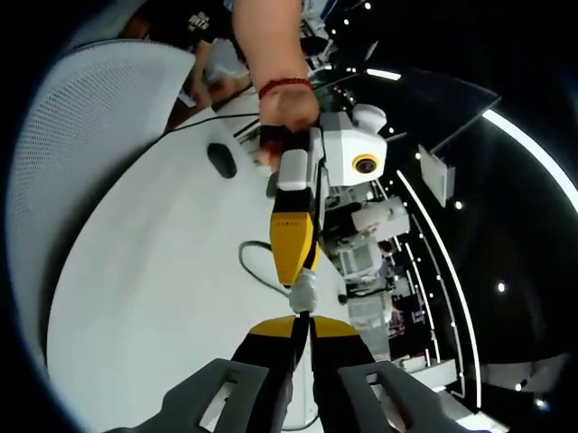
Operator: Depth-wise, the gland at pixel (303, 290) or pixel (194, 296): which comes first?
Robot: the gland at pixel (303, 290)
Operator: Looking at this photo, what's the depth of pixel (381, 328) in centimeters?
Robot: about 100.3 cm
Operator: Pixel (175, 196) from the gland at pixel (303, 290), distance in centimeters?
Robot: about 29.0 cm
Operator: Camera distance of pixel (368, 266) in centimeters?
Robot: about 265.0 cm
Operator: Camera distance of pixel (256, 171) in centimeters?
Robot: about 59.3 cm
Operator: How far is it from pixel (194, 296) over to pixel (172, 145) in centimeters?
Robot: about 28.6 cm
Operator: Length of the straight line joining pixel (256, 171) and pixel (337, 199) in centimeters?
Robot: about 416.3 cm
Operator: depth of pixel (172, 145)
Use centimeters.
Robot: about 29.6 cm
